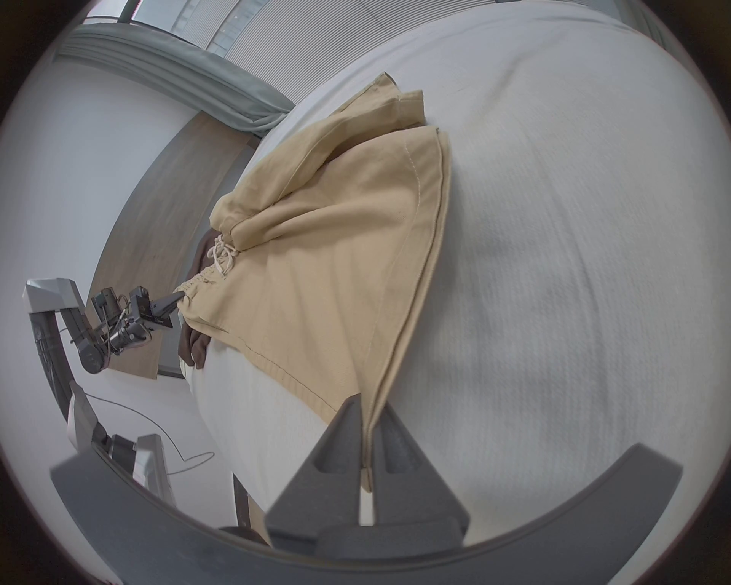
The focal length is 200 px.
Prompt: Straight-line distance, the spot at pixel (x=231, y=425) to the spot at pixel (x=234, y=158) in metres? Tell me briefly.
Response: They're about 1.314 m apart.

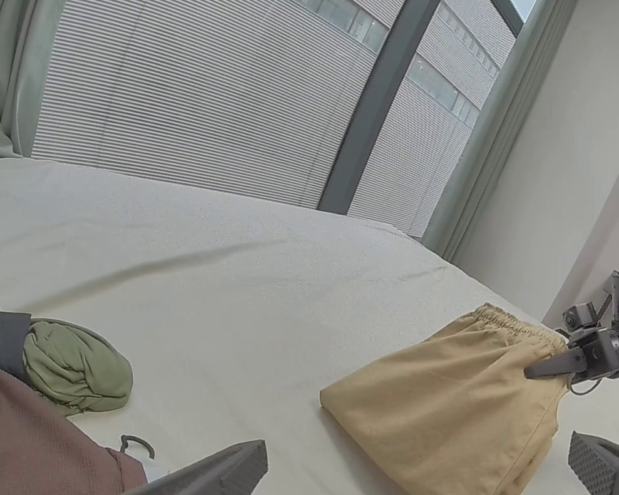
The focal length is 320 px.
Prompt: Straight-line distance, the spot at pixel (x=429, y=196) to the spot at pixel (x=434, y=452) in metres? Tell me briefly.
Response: They're about 1.910 m apart.

